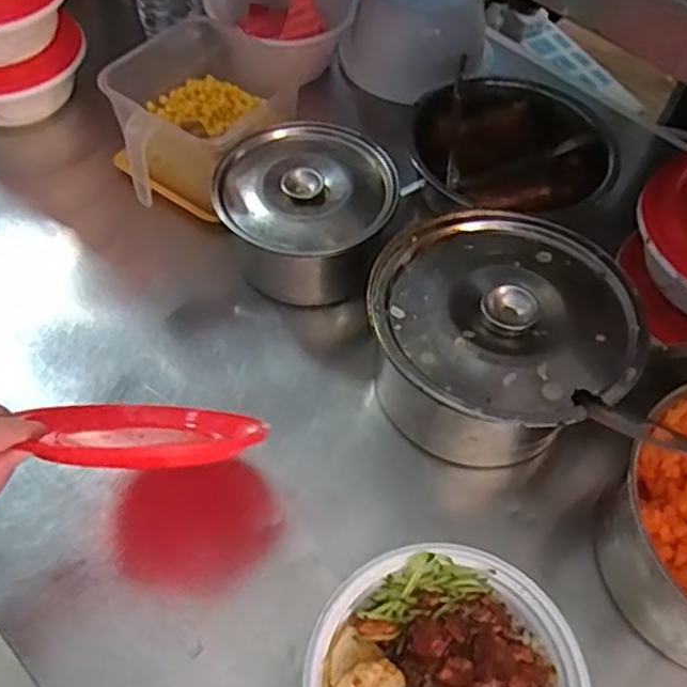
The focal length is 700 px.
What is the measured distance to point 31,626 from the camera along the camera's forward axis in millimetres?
474

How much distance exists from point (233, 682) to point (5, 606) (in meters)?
0.165

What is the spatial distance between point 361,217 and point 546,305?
0.567 ft

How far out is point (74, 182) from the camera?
0.807 metres

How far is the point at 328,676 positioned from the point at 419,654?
0.056 m

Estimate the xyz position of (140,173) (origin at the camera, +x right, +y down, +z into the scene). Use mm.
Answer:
(-183, -153, 633)

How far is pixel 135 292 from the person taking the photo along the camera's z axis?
3.101 feet

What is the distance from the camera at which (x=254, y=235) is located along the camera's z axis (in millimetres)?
578

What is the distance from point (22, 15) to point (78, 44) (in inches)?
2.49

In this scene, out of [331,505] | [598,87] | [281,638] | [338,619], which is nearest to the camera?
[338,619]

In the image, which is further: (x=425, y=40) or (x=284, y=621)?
(x=425, y=40)

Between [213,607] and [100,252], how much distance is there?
1.771 ft

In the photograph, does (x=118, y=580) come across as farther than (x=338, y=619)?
Yes

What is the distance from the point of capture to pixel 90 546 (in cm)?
50.9

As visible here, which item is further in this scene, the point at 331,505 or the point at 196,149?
the point at 196,149

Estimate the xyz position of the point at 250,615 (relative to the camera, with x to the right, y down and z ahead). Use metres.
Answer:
(-0.065, 0.191, 0.487)

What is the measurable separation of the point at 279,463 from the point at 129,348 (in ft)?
0.547

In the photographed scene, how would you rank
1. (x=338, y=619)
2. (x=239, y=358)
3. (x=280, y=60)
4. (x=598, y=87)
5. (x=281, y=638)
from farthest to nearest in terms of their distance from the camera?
(x=598, y=87) → (x=280, y=60) → (x=239, y=358) → (x=281, y=638) → (x=338, y=619)

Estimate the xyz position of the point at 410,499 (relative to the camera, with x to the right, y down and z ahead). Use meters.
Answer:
(0.054, 0.125, 0.557)

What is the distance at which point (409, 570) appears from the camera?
17.84 inches

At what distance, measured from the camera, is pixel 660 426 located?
47.7 centimetres

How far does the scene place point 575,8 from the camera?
1.534 feet

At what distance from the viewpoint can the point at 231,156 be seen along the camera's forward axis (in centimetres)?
61.2
